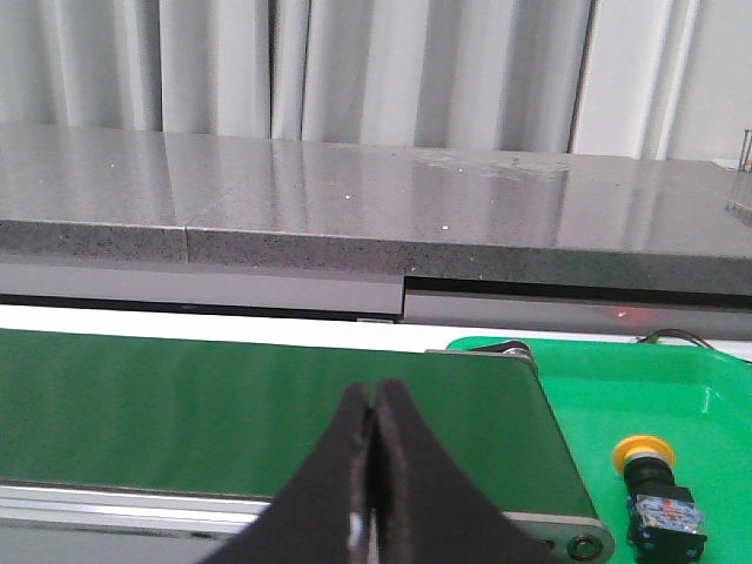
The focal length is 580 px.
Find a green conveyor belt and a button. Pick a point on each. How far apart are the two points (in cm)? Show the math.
Green conveyor belt: at (235, 411), depth ≈ 33.8 cm
Button: at (659, 490), depth ≈ 34.9 cm
Difference in the image plane ≈ 25.6 cm
Depth difference = 34.9 − 33.8 = 1.1 cm
Total distance = √(difference in the image plane² + depth difference²) = √(25.6² + 1.1²) = 25.6 cm
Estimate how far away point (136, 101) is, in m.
1.145
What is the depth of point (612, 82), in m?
1.111
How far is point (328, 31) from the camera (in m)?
1.078
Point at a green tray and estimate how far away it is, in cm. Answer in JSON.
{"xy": [693, 407], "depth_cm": 48.4}
